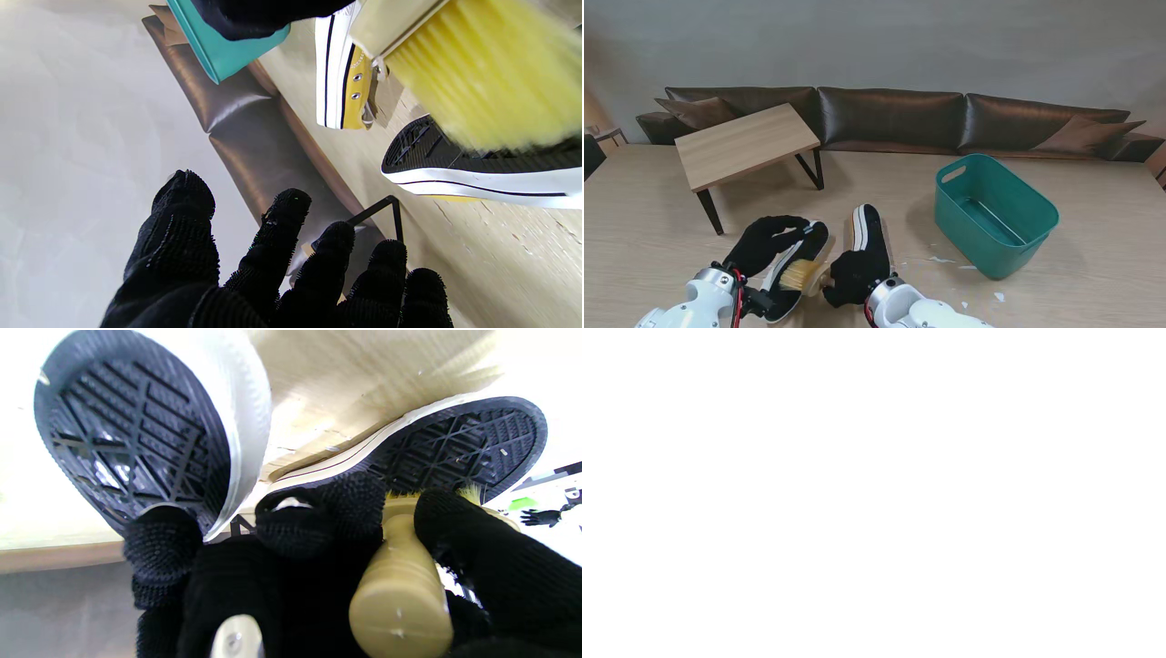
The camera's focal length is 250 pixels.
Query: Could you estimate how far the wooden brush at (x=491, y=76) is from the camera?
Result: About 3.2 inches from the camera.
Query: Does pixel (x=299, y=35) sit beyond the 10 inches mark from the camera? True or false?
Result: true
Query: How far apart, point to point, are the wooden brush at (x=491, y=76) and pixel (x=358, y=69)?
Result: It comes to 6.6 inches.
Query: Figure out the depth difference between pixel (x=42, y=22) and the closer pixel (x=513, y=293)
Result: Roughly 17.7 inches.
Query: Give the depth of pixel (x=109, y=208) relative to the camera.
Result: About 22.7 inches from the camera.
